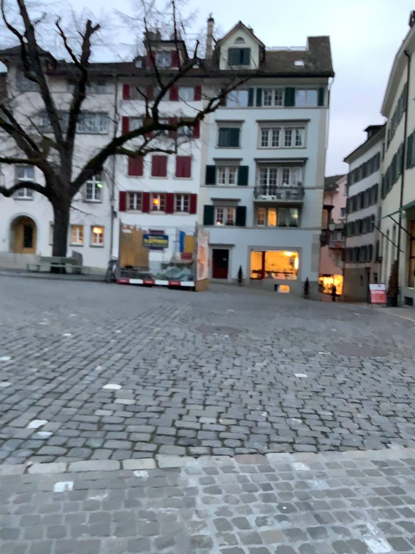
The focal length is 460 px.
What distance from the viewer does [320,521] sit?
2.23 metres

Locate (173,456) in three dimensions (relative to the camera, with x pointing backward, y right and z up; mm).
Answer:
(-2895, -211, -1161)

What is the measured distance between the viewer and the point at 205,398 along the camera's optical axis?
163 inches

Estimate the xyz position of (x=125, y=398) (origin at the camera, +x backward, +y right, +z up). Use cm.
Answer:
(-399, -70, -110)

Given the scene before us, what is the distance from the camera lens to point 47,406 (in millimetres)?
3678

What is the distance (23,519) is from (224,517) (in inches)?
36.6

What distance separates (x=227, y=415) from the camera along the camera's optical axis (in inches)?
146

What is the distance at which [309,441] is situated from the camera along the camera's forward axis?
3.26m

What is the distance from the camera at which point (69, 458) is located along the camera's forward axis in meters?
2.78

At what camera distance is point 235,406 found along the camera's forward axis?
3936 mm

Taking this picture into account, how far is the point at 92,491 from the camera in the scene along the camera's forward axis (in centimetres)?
240

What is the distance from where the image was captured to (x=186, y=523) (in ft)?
7.10

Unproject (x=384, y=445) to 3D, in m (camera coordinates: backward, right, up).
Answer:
(-3.24, 1.25, -1.22)

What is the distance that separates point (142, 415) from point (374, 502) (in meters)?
1.81
